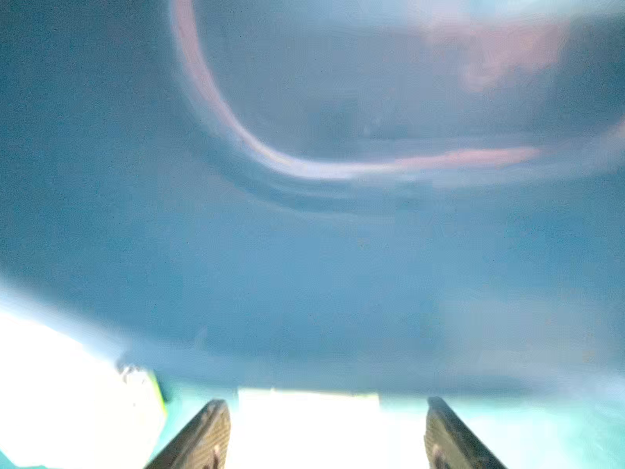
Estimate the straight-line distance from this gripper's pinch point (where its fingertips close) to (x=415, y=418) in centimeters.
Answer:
6.8

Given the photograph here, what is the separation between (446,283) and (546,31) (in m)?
0.075

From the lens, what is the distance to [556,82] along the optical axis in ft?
0.231

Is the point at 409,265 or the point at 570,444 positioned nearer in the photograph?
the point at 409,265

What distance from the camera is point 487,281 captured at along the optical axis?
0.097 meters

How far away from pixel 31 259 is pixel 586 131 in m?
0.198

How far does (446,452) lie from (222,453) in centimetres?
7.1

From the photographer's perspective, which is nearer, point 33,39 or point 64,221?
point 33,39

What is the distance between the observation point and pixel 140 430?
11.7cm

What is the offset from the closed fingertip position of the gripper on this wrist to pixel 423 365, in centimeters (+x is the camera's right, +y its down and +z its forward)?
(4.5, 0.1, 2.3)

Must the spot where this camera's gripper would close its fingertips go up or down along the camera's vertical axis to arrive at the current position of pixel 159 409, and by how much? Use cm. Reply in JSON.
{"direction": "down", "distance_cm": 2.5}

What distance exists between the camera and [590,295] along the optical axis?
9.6 cm

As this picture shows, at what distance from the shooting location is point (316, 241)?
0.097 metres

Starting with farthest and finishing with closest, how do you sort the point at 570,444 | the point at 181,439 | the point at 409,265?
the point at 570,444 → the point at 409,265 → the point at 181,439

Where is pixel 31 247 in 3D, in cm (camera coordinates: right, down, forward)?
(-10.7, 0.5, 10.7)

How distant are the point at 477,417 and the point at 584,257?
8.9 cm

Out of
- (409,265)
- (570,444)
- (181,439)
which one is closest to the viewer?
(181,439)

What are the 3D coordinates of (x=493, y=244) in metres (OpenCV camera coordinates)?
(0.066, 0.003, 0.092)

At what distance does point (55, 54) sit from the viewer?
3.19 inches

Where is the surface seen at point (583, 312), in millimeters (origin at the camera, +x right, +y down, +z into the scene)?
(111, 29, 99)

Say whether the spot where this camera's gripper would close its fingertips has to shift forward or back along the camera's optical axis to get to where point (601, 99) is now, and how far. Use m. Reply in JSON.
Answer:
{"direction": "back", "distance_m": 0.021}

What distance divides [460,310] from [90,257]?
0.148m

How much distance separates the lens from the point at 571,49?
0.067m

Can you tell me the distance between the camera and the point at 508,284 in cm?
9.7

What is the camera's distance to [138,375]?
117mm

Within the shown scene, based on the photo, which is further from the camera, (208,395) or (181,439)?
(208,395)

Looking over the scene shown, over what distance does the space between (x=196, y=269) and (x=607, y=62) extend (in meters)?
0.142
